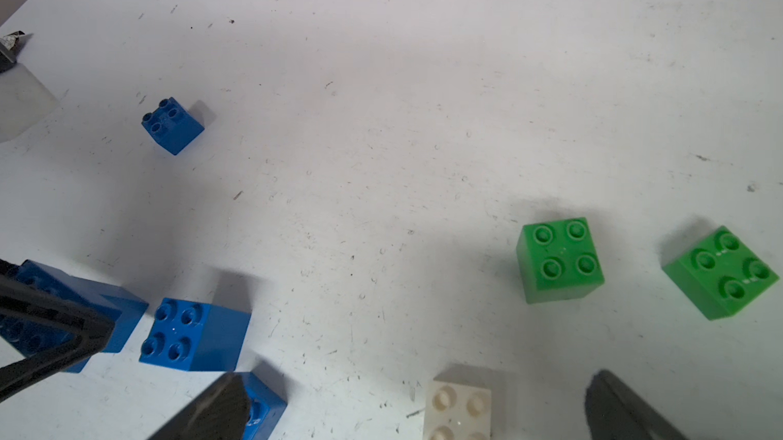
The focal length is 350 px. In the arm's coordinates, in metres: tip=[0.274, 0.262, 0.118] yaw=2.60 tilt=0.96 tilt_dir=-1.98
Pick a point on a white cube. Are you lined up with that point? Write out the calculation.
White cube: at (459, 418)
Where the gripper would land, going straight down: (450, 389)
Error right in the picture ≈ 0.004 m
Error up in the picture ≈ -0.012 m
Picture right, in the arm's axes = (cos(yaw), sin(yaw)) = (cos(2.60), sin(2.60)) = (-0.857, 0.516)
Picture up, in the arm's axes = (-sin(yaw), cos(yaw)) = (-0.516, -0.857)
Move = error right × picture right + error up × picture up = 0.004 × (-0.857, 0.516) + (-0.012) × (-0.516, -0.857) = (0.003, 0.012) m
Target = tip + move = (0.274, 0.262) + (0.003, 0.012) = (0.277, 0.274) m
Length of the move = √(0.003² + 0.012²) = 0.012 m
Lined up (within 0.02 m)? 0.012 < 0.02, so yes
